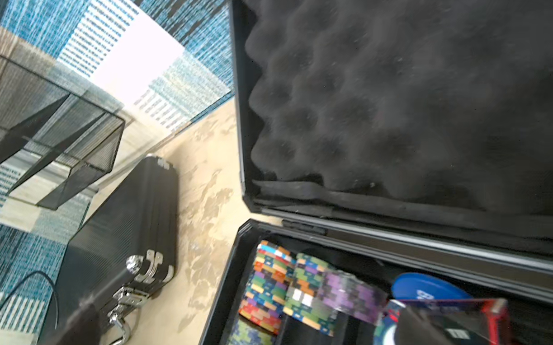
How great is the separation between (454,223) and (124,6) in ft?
1.630

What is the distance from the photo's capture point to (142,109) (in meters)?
0.623

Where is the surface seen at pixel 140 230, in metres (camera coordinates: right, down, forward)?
(-0.190, 0.075, 0.413)

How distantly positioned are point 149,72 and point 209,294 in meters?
0.390

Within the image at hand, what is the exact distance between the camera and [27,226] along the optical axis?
0.781m

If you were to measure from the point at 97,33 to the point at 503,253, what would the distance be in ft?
1.903

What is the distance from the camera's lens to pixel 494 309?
0.501 ft

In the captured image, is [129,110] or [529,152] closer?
[529,152]

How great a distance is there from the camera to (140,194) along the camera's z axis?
46.1cm

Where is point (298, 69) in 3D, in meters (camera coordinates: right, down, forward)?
(0.018, -0.084, 0.263)

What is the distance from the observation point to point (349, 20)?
222 millimetres

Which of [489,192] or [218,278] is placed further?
[218,278]

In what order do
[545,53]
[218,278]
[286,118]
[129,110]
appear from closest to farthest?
[545,53], [286,118], [218,278], [129,110]

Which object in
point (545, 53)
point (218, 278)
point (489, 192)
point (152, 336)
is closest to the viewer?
point (545, 53)

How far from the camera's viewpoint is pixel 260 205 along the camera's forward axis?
11.43 inches

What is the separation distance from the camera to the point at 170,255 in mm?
429

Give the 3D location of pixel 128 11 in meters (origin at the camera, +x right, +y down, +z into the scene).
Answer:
(-0.233, -0.236, 0.443)

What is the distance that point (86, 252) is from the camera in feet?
1.658

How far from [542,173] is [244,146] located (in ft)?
0.709

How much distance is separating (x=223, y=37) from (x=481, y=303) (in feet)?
1.487

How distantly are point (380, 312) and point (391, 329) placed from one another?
0.042ft

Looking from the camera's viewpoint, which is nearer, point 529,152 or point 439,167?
point 529,152

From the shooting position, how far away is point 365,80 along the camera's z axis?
21.8 centimetres
